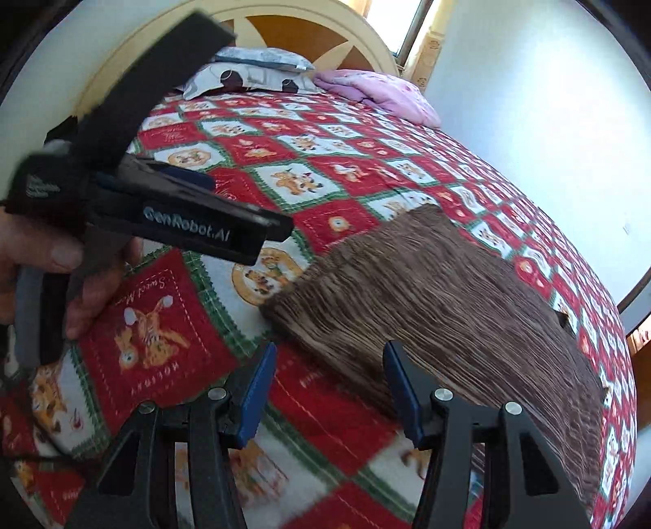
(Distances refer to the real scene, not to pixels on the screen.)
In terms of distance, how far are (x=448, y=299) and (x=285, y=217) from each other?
0.139 metres

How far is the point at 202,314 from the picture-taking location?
132 millimetres

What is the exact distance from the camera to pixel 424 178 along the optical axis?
15.57 inches

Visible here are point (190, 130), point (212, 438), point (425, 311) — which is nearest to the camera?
point (212, 438)

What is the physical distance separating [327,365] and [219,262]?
9.7 centimetres

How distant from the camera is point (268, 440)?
10.0 centimetres

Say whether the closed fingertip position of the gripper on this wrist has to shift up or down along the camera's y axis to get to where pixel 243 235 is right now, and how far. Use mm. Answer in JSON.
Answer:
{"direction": "up", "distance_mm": 54}

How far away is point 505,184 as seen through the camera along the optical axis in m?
0.754

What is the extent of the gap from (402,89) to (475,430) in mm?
1313

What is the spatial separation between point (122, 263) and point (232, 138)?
255 mm

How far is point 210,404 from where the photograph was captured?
0.067 meters

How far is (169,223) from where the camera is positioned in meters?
0.076

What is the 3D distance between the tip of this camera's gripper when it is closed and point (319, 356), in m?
0.010

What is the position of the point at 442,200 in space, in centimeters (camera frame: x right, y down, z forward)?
(18.2, -12.9, 35.7)

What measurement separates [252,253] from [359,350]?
0.273ft

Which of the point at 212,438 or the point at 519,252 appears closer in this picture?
the point at 212,438

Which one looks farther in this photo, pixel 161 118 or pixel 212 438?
pixel 161 118

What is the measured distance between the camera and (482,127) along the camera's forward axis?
1452 mm

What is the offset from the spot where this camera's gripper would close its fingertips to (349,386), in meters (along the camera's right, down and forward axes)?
(0.010, 0.022, 0.000)

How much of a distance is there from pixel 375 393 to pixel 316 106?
2.306 feet

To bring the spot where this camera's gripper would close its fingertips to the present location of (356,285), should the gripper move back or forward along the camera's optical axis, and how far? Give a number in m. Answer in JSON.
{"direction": "forward", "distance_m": 0.039}

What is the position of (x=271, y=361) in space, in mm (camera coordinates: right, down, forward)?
(-25, 35, 103)

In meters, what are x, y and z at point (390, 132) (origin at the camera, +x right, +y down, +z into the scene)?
(0.171, -0.407, 0.588)

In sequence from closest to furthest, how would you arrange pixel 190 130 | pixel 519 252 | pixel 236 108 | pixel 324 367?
pixel 324 367 < pixel 190 130 < pixel 519 252 < pixel 236 108

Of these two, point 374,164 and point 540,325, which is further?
point 374,164

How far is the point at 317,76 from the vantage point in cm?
91.5

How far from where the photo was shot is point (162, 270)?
13.8 cm
